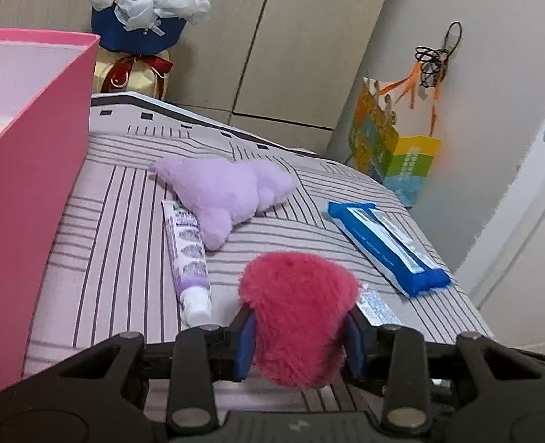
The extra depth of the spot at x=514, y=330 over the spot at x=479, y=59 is 0.225 m.
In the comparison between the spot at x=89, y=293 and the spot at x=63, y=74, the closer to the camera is the spot at x=63, y=74.
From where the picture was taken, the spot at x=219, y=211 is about 0.263 m away.
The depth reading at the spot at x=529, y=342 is 0.931 m.
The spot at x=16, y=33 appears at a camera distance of 0.222 m.
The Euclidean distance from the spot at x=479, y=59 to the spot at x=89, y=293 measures 0.782 m.
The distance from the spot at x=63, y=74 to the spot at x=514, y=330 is 1.119 m.
